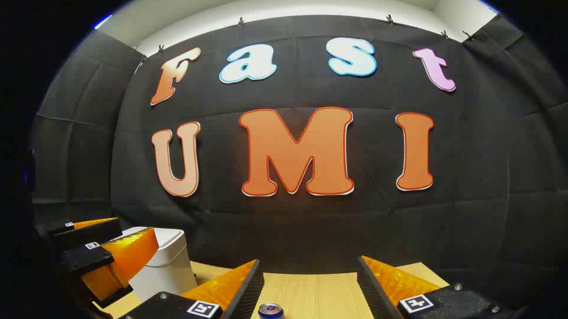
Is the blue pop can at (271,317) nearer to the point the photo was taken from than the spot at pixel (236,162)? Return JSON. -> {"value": true}
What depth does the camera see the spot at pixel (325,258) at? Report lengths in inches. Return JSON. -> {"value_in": 25.1}
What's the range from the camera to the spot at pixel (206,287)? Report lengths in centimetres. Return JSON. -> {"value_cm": 8.8}
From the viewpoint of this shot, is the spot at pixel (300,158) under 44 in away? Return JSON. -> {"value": true}
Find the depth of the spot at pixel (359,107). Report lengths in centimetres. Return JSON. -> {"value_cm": 64.1}
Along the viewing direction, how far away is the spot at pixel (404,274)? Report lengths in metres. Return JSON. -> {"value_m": 0.084}
